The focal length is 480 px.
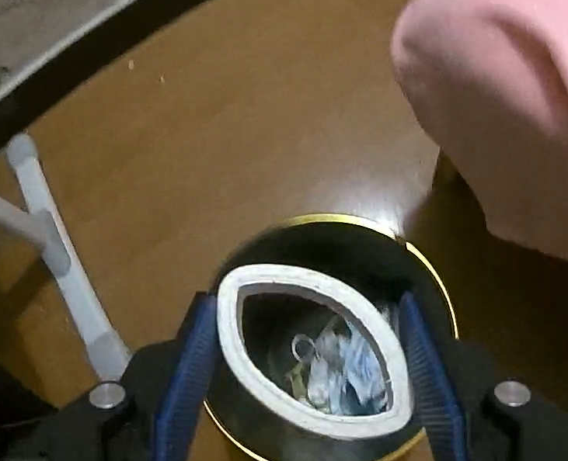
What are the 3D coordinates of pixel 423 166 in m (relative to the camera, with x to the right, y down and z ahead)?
(0.214, -0.097, 0.709)

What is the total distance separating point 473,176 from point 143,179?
563 mm

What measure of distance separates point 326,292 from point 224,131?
683 millimetres

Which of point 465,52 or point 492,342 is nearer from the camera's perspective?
point 465,52

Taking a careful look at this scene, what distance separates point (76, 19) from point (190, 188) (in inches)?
15.56

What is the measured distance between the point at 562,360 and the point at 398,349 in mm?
599

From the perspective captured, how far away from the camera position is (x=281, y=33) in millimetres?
832

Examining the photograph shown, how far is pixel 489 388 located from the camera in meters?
0.081

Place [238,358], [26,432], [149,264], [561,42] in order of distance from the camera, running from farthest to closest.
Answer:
[149,264] → [561,42] → [238,358] → [26,432]

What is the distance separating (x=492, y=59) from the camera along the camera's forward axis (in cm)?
27.1

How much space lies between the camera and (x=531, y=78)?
25.6 centimetres

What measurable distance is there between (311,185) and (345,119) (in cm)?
12.6

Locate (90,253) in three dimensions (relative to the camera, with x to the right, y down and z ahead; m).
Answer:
(-0.321, 0.042, 0.750)

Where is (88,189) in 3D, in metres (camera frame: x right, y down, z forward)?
(-0.345, -0.067, 0.790)

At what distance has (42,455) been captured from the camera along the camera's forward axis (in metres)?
0.069

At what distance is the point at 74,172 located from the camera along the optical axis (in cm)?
80.7

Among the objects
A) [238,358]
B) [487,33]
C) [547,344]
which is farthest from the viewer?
[547,344]

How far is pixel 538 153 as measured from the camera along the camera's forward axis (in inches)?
11.08

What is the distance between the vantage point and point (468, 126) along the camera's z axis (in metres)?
0.327

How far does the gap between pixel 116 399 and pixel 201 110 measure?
2.522ft

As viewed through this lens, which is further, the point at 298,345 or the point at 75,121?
the point at 75,121

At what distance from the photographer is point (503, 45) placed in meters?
0.264

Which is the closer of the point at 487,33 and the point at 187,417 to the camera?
the point at 187,417
